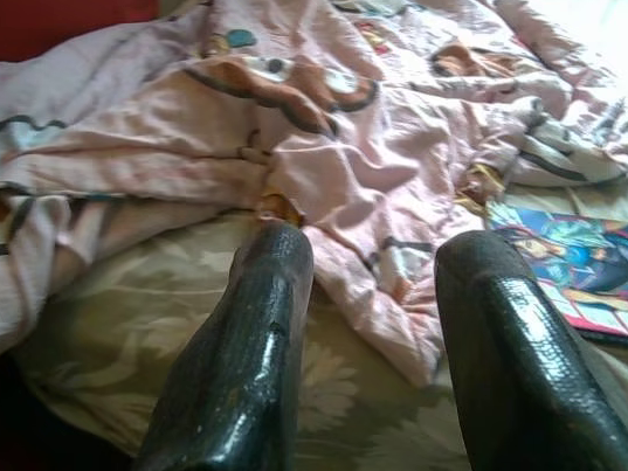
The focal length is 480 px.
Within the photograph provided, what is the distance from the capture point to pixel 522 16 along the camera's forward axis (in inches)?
33.24

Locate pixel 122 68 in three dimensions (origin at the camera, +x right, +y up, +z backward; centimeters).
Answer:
(-26.2, 22.9, -65.2)

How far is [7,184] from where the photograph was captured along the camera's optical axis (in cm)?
41.0

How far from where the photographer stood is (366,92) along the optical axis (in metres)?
0.572

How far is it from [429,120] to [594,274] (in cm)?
24.7

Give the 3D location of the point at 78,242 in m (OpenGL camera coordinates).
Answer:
(-0.204, -0.006, -0.419)

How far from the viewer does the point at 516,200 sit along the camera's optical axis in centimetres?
53.3

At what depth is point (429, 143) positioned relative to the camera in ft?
1.778

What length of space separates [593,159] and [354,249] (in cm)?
32.7

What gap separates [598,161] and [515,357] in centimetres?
57.3

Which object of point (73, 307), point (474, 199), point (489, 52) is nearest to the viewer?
point (73, 307)

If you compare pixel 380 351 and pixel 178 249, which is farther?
pixel 178 249

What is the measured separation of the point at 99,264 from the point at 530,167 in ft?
1.564

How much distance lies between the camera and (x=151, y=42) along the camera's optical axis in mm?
742

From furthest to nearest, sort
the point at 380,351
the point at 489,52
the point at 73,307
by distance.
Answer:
the point at 489,52
the point at 73,307
the point at 380,351

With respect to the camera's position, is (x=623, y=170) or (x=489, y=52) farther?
(x=489, y=52)

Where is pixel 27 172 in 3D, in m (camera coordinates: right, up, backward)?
(-0.252, 0.056, -0.424)

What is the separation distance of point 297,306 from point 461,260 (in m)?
0.032

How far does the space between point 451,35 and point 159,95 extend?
0.573 metres

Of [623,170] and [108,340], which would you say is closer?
[108,340]

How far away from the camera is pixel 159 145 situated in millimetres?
468

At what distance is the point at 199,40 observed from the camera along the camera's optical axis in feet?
2.557

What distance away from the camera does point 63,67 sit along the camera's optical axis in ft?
1.940
